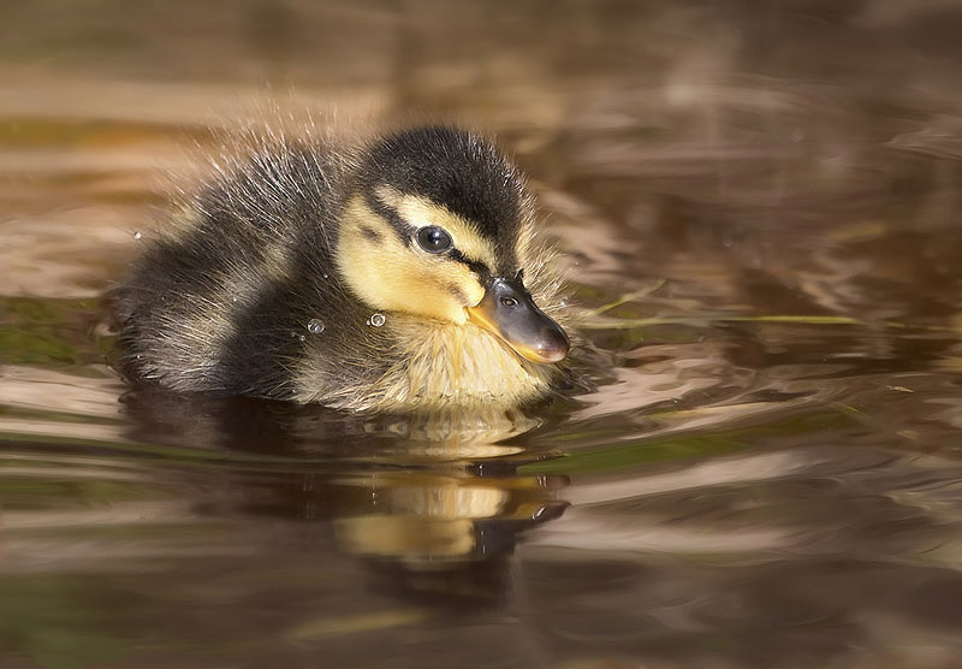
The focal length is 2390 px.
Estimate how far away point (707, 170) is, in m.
0.460
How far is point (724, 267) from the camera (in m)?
0.409
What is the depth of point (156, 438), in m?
0.319
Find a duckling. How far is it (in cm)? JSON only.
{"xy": [351, 280], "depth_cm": 34.8}
